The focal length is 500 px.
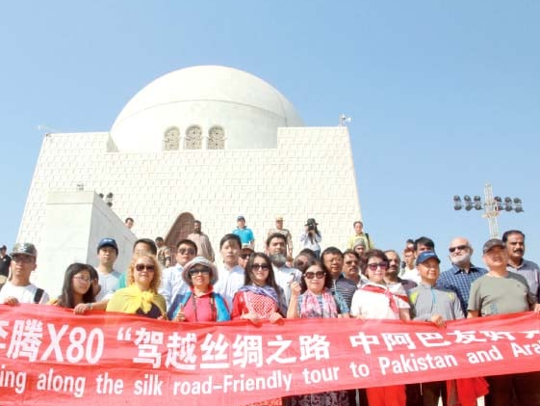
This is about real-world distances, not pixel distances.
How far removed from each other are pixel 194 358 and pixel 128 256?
27.3 feet

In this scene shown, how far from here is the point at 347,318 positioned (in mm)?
3611

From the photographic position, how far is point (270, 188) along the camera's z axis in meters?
16.8

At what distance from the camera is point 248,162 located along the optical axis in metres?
17.3

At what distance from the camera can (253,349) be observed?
3395mm

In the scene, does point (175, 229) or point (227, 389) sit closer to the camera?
point (227, 389)

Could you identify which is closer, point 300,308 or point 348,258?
point 300,308

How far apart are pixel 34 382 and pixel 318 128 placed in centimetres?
1561

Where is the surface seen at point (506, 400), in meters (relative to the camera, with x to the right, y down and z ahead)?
(1.67, 1.40, 3.59)

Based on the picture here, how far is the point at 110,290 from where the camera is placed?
4.30 metres

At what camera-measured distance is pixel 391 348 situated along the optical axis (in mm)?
3457

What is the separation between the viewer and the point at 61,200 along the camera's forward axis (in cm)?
916

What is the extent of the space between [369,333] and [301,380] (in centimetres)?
60

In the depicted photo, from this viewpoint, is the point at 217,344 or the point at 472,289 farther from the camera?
the point at 472,289

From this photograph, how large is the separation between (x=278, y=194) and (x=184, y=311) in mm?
13051

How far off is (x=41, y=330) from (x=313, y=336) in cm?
192

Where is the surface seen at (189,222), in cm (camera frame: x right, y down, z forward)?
(-273, 65, 1648)

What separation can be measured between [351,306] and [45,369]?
2.33 meters

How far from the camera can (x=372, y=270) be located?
389 cm

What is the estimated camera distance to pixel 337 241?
15.9 m

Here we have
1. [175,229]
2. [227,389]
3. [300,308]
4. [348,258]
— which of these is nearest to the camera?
[227,389]

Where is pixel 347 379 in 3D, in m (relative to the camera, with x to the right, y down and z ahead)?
(0.51, 1.18, 3.31)

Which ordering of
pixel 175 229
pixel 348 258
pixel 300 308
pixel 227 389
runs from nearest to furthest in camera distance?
1. pixel 227 389
2. pixel 300 308
3. pixel 348 258
4. pixel 175 229
